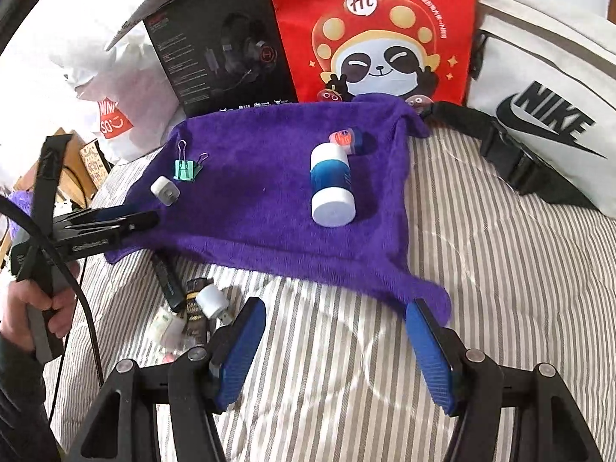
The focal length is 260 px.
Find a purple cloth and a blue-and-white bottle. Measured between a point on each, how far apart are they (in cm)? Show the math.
Purple cloth: pixel (267, 201), depth ~ 25.8 cm
Blue-and-white bottle: pixel (332, 184), depth ~ 21.1 cm
Gap in the image plane ~ 6.7 cm
Depth gap = 25.8 - 21.1 = 4.7 cm
Straight-line distance = sqrt(gap in the image plane**2 + depth gap**2) = sqrt(6.7**2 + 4.7**2) = 8.2 cm
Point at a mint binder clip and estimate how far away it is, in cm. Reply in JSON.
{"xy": [184, 170], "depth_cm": 29.8}
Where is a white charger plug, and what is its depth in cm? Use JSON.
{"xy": [165, 190], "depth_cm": 27.0}
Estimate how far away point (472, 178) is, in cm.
24.7
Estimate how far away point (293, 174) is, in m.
0.273
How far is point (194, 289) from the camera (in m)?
0.208
